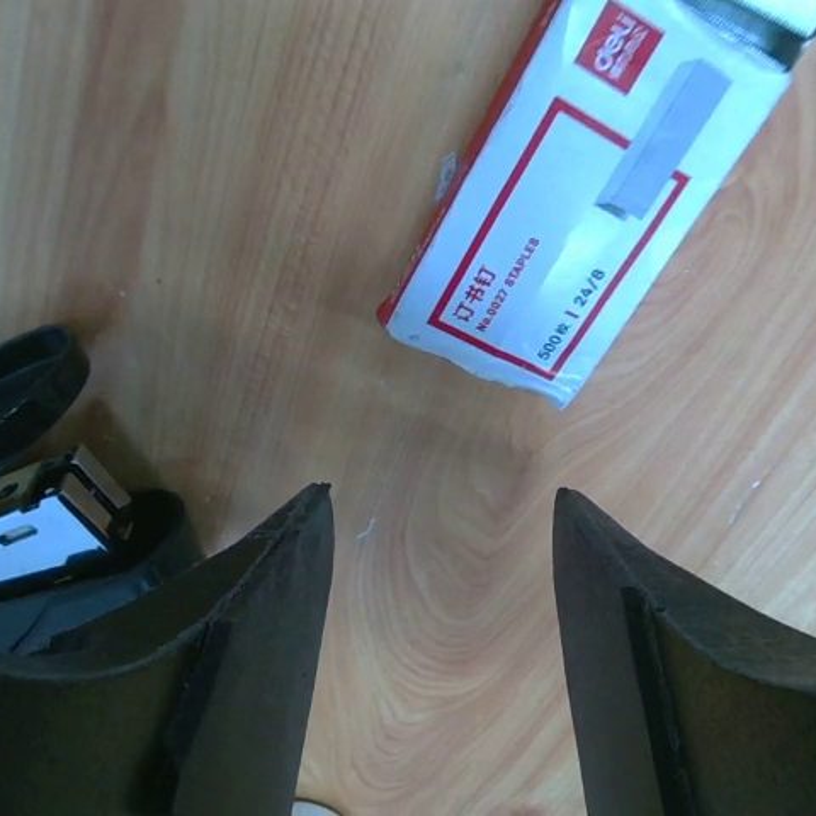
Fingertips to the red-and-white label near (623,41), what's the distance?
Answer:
3.5 inches
